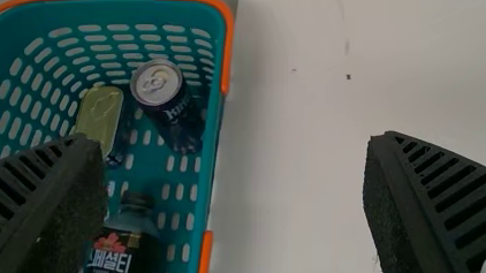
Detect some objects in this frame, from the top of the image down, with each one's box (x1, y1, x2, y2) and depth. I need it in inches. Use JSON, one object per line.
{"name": "dark blue can", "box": [130, 59, 205, 154], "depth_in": 18.5}
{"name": "dark blue can", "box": [75, 85, 136, 167], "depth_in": 22.7}

